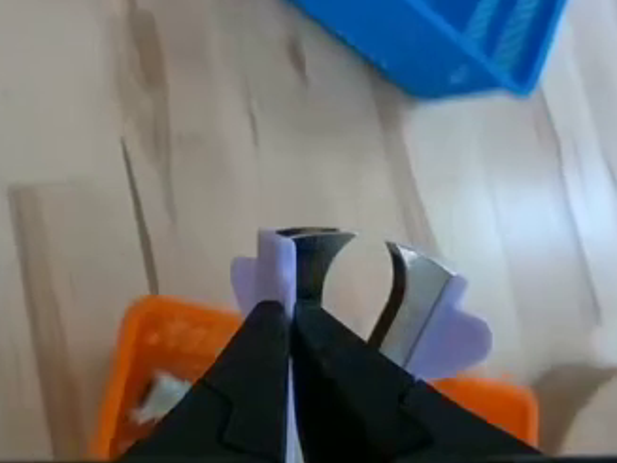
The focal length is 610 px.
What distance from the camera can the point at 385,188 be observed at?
0.284 m

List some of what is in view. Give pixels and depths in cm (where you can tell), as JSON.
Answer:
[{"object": "remover", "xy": [421, 295]}, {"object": "orange basket", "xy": [148, 390], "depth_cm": 19.1}]

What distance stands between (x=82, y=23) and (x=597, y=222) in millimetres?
283

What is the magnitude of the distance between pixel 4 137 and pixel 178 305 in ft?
0.315

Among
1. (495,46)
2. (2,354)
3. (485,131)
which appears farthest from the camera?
(485,131)

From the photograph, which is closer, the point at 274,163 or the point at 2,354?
the point at 2,354

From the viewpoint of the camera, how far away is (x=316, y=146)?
0.884ft

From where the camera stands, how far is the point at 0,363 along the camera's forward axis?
0.642 feet

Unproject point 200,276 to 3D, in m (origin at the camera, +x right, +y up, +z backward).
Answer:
(-0.042, -0.018, -0.236)

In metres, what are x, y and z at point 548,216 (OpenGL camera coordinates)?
(0.123, 0.008, -0.333)

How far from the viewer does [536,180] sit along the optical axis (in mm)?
333

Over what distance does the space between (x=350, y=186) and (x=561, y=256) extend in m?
0.132

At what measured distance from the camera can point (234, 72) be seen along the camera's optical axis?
0.256m

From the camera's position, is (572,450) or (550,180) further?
(550,180)

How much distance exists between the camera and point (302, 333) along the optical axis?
9.3 cm

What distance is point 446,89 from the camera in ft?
0.899

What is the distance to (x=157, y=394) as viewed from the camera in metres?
0.191

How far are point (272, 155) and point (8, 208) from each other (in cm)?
10.7
